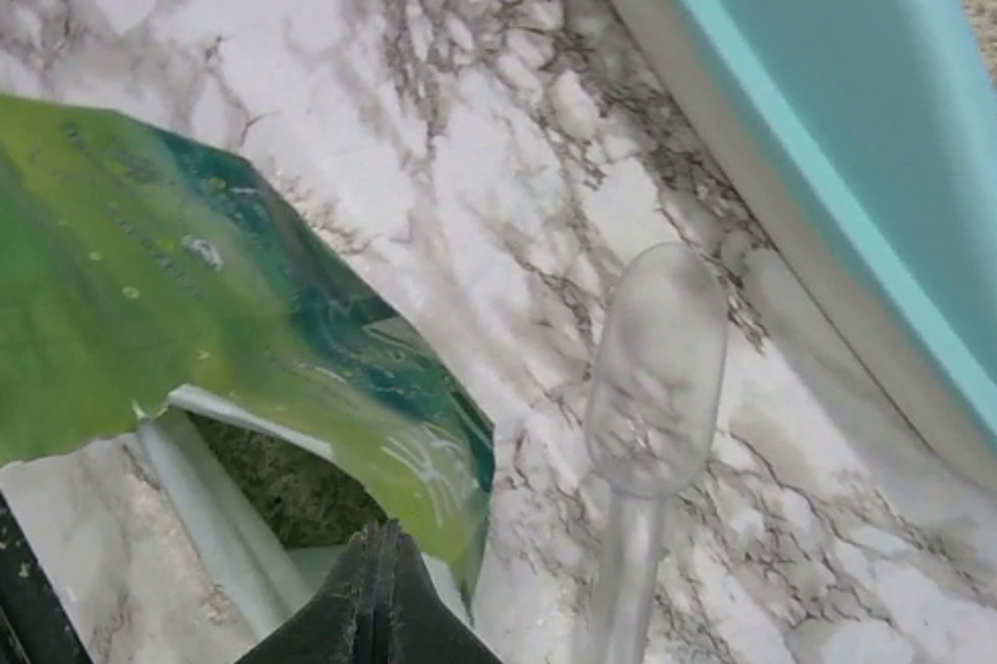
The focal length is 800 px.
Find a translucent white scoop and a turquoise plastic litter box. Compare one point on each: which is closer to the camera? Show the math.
Translucent white scoop: at (658, 368), depth ≈ 41.5 cm
Turquoise plastic litter box: at (829, 78), depth ≈ 30.9 cm
Comparison: 30.9 < 41.5
Answer: turquoise plastic litter box
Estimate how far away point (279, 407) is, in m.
0.210
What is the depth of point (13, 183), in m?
0.176
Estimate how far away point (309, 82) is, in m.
0.436
